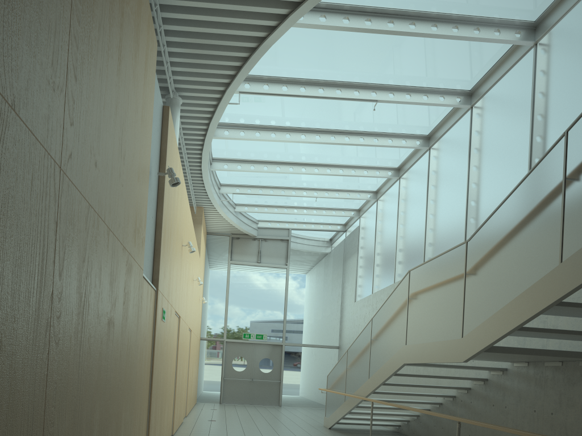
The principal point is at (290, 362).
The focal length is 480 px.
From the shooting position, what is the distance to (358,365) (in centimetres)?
861

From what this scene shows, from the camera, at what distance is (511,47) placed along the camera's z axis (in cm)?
700

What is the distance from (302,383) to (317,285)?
3392mm

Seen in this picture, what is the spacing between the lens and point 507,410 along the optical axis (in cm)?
670

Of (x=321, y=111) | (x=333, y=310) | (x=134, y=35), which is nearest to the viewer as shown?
(x=134, y=35)

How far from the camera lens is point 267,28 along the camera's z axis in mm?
5880

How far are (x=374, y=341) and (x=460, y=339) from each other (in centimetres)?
289

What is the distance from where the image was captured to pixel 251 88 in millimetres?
7751

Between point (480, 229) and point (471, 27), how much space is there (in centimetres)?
370

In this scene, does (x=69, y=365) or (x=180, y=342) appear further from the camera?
(x=180, y=342)

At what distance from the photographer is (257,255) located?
16329mm

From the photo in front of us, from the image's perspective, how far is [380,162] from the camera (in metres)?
11.3

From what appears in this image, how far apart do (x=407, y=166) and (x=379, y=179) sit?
1286 millimetres

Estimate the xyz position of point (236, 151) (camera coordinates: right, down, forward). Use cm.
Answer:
(-119, -464, 1063)

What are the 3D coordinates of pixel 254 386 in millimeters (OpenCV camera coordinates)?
(-1235, 808, 16261)

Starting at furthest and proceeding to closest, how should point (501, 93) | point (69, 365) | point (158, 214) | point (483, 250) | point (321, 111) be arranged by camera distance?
point (321, 111)
point (501, 93)
point (158, 214)
point (483, 250)
point (69, 365)

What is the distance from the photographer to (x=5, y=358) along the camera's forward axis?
5.52 feet

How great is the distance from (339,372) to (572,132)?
6847 millimetres

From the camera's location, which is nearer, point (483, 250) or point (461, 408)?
point (483, 250)

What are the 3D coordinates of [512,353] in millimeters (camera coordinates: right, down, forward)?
(2193, -89, 4783)

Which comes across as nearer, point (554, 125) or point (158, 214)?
point (158, 214)

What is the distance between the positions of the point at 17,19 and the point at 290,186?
38.9 feet

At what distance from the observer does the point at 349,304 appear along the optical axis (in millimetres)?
15509
